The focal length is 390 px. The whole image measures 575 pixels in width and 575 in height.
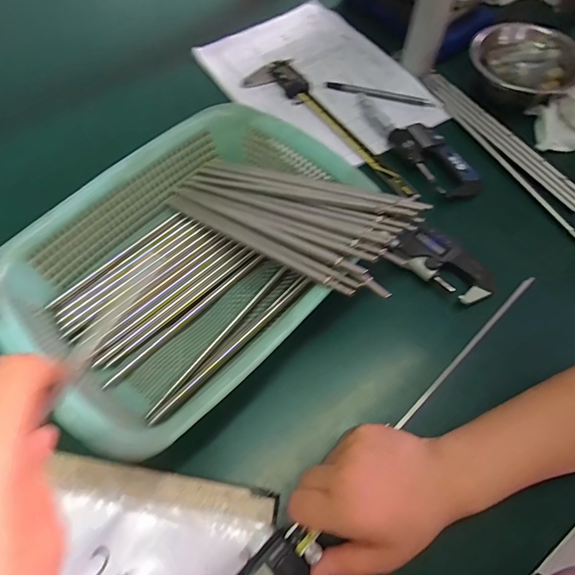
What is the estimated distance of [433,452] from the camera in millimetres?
272

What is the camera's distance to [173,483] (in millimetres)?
301

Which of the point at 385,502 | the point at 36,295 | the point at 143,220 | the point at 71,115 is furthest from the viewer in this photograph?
the point at 71,115

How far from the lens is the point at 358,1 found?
54.0 cm

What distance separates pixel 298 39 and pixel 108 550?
607mm

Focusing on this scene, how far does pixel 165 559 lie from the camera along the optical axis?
0.272 meters

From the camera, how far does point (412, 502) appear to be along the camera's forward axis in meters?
0.253

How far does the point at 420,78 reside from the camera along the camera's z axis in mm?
513

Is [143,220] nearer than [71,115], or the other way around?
[143,220]

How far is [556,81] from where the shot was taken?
461mm

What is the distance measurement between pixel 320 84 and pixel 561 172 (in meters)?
0.302

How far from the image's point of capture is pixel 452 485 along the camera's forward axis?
10.19 inches

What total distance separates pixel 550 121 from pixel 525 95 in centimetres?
4.3

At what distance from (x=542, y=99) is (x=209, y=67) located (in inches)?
16.04

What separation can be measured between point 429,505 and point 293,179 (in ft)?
0.928

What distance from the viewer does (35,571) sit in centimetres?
12.9

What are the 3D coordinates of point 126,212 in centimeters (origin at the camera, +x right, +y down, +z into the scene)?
(-15.8, -7.4, 38.3)

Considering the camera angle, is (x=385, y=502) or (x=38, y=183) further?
(x=38, y=183)

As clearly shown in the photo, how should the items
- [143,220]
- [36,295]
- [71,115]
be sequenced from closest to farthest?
[36,295] < [143,220] < [71,115]

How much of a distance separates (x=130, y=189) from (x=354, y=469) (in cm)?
31.2

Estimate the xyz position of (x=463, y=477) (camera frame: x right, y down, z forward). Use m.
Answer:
(0.117, 0.127, 0.262)

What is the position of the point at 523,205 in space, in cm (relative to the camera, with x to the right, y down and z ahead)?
(24.4, -8.5, 40.5)
